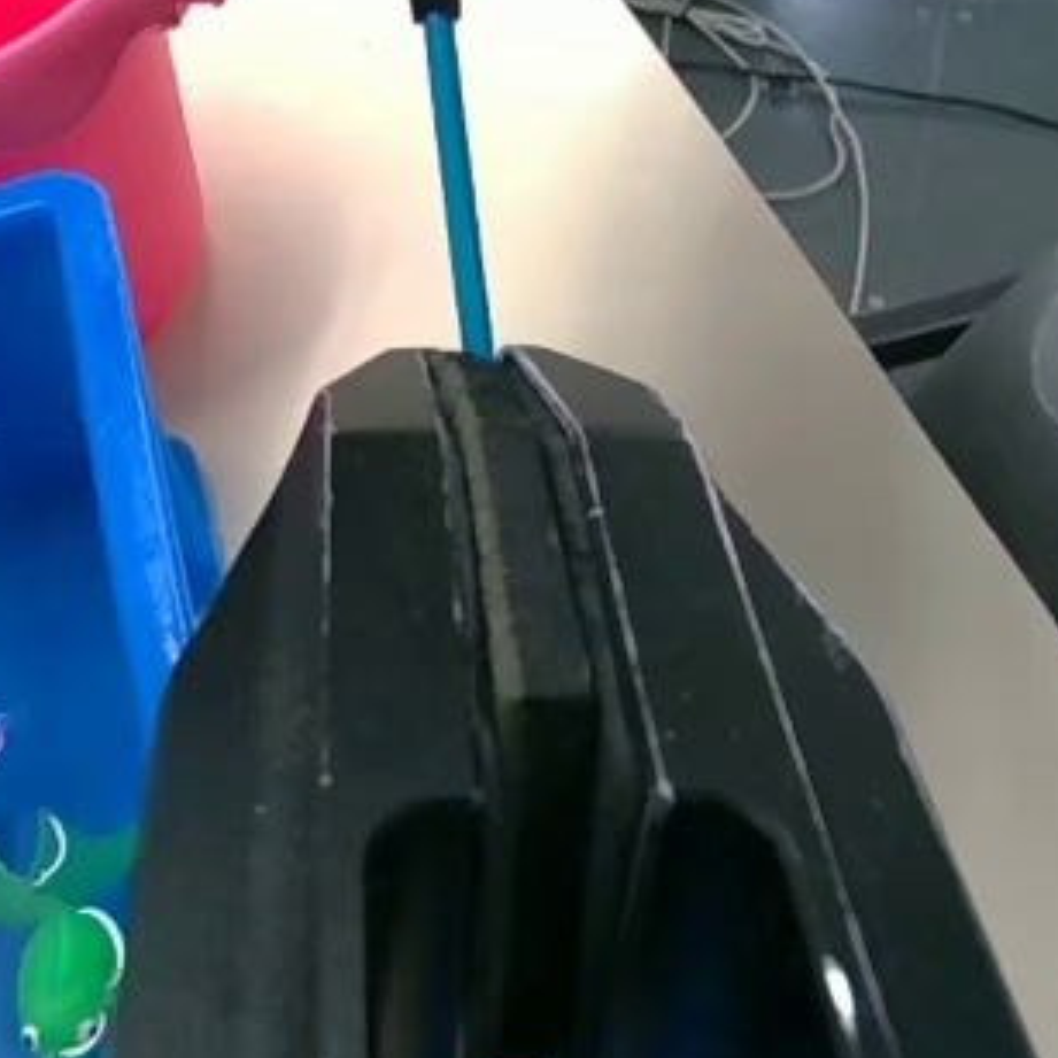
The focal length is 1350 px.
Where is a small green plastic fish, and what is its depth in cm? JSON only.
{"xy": [74, 952], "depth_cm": 20.0}
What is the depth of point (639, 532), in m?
0.07
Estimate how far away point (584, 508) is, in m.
0.07
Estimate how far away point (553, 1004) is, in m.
0.06
